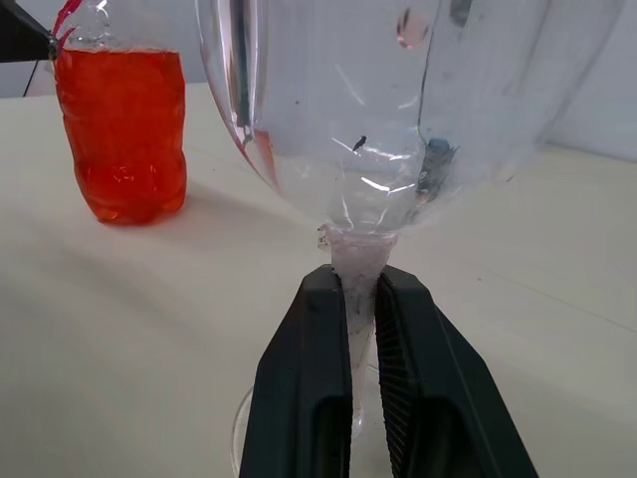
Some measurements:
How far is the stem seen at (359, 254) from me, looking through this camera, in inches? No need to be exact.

Roughly 3 in.

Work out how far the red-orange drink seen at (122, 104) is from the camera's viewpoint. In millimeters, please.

Roughly 214 mm.

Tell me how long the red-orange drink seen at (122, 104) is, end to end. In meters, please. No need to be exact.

Roughly 0.10 m.

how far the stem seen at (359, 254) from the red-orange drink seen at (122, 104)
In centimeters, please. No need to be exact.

Roughly 19 cm.

